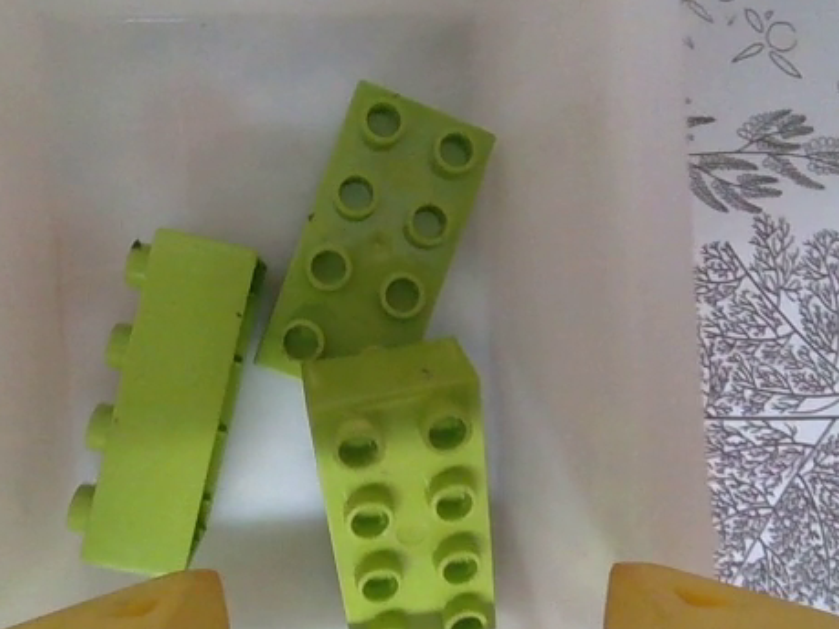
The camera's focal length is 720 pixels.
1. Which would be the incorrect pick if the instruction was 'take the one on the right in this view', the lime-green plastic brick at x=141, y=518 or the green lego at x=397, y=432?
The lime-green plastic brick.
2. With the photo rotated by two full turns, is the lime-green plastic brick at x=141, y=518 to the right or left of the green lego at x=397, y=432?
Left.
